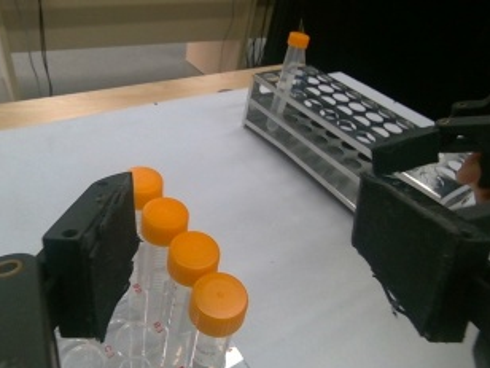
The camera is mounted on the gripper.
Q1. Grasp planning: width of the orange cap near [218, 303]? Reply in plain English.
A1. The orange cap near [218, 303] has a width of 2.0 centimeters.

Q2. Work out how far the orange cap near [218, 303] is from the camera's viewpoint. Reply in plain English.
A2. The orange cap near [218, 303] appears at a camera distance of 11.9 centimeters.

